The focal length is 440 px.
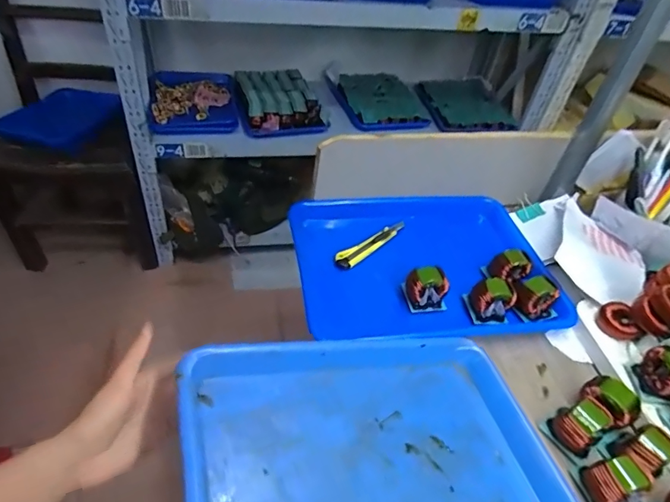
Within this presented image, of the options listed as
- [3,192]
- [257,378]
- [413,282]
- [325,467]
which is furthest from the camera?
[3,192]

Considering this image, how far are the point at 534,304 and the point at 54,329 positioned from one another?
5.196 feet

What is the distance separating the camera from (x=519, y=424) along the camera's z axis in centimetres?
45.2

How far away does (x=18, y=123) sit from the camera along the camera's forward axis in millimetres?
1320

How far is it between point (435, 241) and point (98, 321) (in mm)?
1341

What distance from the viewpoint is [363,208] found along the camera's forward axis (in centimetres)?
66.8

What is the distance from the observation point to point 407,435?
0.410 metres

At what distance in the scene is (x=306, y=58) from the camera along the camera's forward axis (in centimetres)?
146.3

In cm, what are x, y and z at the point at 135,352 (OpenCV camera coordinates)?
(-16.3, 8.3, 35.1)

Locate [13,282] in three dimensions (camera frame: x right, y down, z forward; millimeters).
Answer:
(-1133, 112, 1496)

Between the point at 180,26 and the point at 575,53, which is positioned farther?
the point at 575,53

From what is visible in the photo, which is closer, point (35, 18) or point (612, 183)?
point (612, 183)

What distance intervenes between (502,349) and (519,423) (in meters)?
0.100

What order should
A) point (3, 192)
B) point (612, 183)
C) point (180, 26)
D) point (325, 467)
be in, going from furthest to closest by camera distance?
point (3, 192) > point (180, 26) > point (612, 183) > point (325, 467)

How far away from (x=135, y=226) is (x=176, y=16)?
841 millimetres

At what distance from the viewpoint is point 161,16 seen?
101.6cm

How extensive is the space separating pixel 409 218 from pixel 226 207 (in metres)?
0.941

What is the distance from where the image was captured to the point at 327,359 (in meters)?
0.424

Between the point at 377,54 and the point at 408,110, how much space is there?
0.749ft

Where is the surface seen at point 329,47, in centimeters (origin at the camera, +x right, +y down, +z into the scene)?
(-1.7, -64.9, 139.7)

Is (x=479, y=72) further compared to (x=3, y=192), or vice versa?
(x=479, y=72)

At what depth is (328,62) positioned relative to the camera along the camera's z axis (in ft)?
5.020

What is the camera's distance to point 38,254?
146.2cm
